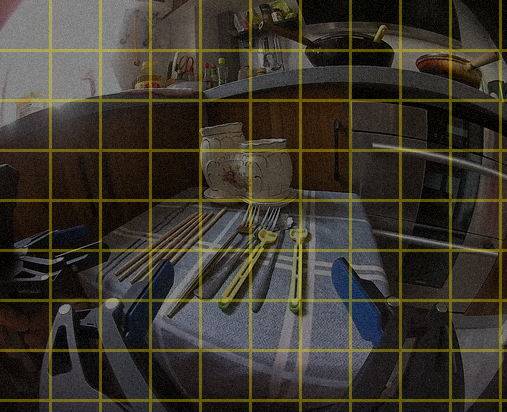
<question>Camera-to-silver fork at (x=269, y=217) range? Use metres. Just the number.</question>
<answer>0.298</answer>
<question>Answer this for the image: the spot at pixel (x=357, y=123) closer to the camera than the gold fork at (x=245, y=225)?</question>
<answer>No</answer>
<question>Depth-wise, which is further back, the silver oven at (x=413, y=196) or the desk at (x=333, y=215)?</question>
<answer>silver oven</answer>
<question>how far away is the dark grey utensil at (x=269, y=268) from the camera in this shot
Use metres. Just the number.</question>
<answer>0.204</answer>
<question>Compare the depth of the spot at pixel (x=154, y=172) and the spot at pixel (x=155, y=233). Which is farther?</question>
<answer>spot at pixel (x=154, y=172)</answer>
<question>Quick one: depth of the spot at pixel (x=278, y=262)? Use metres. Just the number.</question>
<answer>0.212</answer>
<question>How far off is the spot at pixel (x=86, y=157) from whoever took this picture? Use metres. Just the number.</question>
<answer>0.327</answer>
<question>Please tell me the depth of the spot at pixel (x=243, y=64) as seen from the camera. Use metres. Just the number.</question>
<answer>1.015</answer>
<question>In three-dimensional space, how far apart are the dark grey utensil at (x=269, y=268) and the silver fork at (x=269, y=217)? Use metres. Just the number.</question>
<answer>0.106</answer>
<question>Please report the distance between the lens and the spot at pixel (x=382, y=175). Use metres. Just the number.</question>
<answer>0.401</answer>
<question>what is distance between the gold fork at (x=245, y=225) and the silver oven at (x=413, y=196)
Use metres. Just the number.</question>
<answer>0.418</answer>
